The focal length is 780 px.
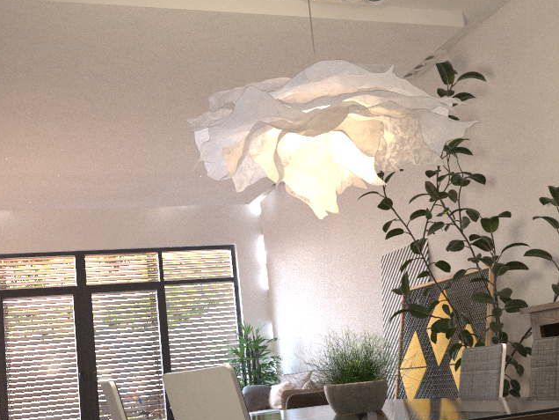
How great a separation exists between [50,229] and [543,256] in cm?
740

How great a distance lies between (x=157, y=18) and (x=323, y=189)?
3.10 meters

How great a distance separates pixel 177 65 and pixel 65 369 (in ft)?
19.0

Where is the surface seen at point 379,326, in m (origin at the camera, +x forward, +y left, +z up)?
(8.28, -1.07, -1.24)

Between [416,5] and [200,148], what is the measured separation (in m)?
3.58

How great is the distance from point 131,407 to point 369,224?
462 cm

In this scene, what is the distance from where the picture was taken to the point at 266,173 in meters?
2.89

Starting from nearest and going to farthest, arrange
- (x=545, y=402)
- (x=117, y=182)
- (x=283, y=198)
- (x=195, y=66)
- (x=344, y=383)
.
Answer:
(x=545, y=402)
(x=344, y=383)
(x=195, y=66)
(x=117, y=182)
(x=283, y=198)

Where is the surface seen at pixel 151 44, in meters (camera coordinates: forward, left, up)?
(5.93, 0.96, 1.24)

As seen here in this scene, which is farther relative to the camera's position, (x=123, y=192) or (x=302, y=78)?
(x=123, y=192)

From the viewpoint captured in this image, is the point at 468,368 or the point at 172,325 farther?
the point at 172,325

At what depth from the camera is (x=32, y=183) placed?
923cm

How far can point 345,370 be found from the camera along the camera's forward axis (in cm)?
288

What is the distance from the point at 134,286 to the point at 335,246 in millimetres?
3329

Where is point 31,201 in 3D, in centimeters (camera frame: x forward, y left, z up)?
(1002, 320, 11)

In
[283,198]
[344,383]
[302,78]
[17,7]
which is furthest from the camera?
[283,198]

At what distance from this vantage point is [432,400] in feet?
10.4

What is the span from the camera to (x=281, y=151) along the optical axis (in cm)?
320

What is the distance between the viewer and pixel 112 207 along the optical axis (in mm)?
10794

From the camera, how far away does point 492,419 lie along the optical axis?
6.55 feet

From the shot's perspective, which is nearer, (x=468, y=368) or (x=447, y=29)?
(x=468, y=368)

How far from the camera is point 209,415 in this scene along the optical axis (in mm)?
2189

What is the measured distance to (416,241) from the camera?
245 inches
